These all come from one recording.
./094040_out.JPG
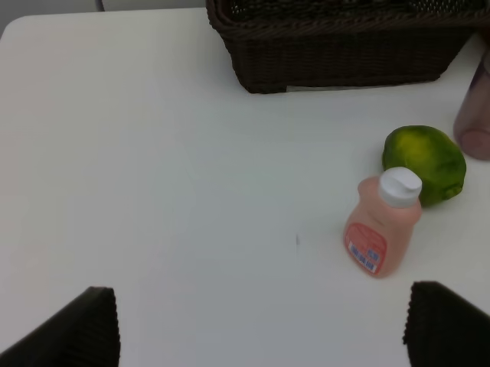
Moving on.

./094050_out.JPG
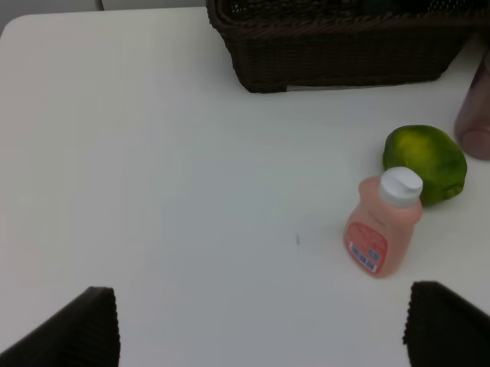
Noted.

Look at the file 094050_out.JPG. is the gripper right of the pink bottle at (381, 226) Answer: No
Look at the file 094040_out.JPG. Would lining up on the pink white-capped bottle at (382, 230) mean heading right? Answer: Yes
